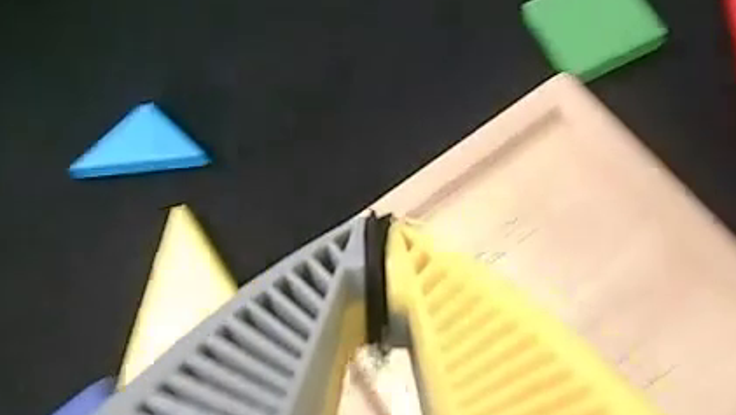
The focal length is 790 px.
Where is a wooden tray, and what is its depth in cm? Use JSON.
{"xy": [551, 191], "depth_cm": 24.8}
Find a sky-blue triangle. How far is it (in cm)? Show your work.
Position in the image: (144, 142)
Edges: (133, 108), (139, 173)
Span in the image = √((139 - 133)² + (173 - 108)²) = 65 px
Actual span ≈ 2.4 cm
Depth = focal length · actual span / span in the image = 790 · 2.4 / 65 = 29.2 cm
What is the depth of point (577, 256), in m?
0.237
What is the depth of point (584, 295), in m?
0.231
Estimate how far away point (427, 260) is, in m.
0.118
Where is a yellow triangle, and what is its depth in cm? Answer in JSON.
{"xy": [191, 282], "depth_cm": 25.3}
